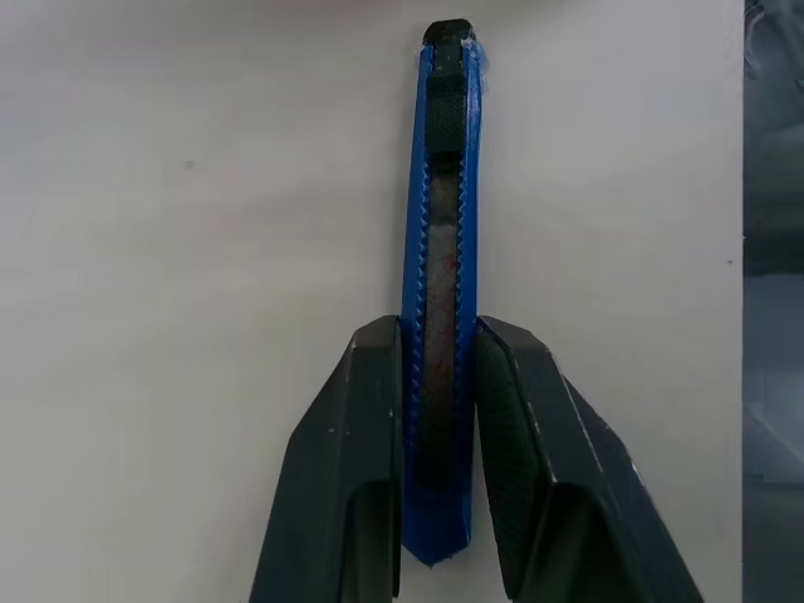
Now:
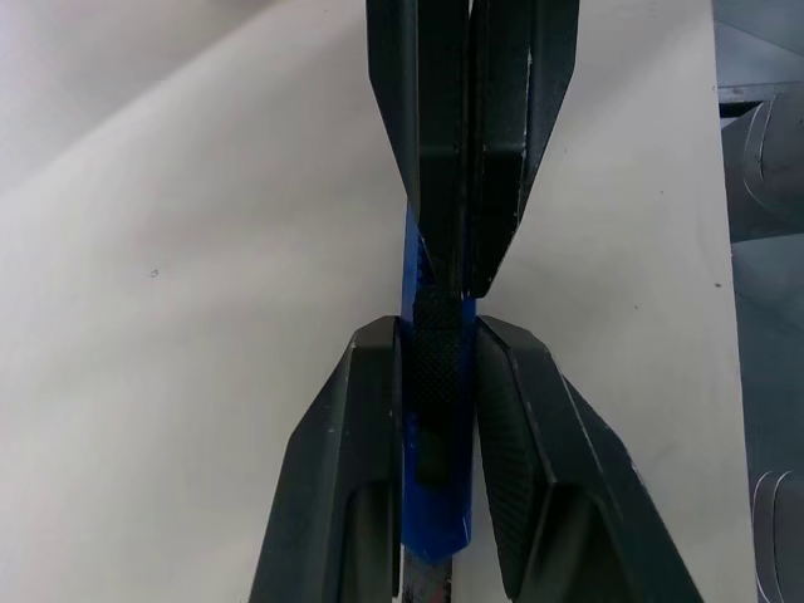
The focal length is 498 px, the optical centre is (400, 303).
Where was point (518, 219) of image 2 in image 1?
moved
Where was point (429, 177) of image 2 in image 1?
moved
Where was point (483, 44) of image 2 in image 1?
moved
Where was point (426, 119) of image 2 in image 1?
moved
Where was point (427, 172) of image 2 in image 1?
moved
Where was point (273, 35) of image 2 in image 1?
out of view
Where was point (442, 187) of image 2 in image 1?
moved
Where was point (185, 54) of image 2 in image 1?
out of view
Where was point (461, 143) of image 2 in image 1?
moved
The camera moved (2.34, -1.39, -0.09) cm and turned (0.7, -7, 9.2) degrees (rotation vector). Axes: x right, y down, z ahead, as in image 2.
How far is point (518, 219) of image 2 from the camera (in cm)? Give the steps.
In image 1: it moved, so can't triangulate
Depth ≈ 7.5 cm
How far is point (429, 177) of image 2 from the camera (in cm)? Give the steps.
In image 1: it moved, so can't triangulate
Depth ≈ 7.3 cm
